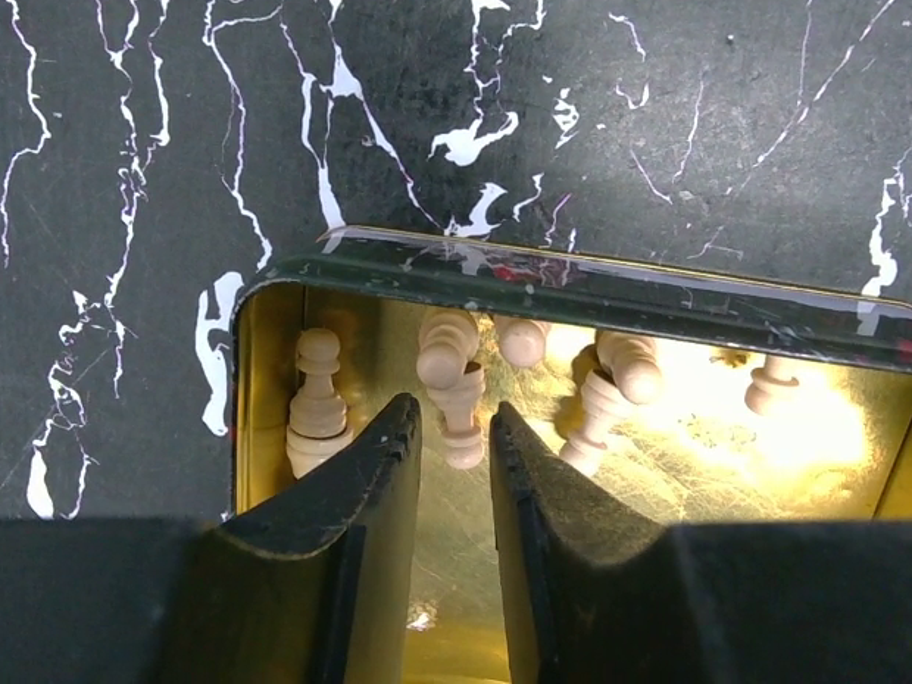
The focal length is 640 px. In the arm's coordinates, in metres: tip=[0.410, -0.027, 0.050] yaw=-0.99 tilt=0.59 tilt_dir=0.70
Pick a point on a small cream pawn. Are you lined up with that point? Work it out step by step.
Small cream pawn: at (449, 327)
Going straight down, the gripper lands at: (456, 392)
Error right in the picture ≈ -0.003 m
Error up in the picture ≈ 0.016 m
Picture right, in the arm's axes = (cos(yaw), sin(yaw)) = (cos(-0.99), sin(-0.99)) = (0.549, -0.836)
Picture up, in the arm's axes = (-sin(yaw), cos(yaw)) = (0.836, 0.549)
Move = error right * picture right + error up * picture up = -0.003 * (0.549, -0.836) + 0.016 * (0.836, 0.549) = (0.012, 0.011) m
Goal = tip + move = (0.410, -0.027) + (0.012, 0.011) = (0.422, -0.016) m
Distance to move = sqrt(0.012^2 + 0.011^2) = 0.016 m
Lined up (within 0.02 m)? 0.016 < 0.02, so yes
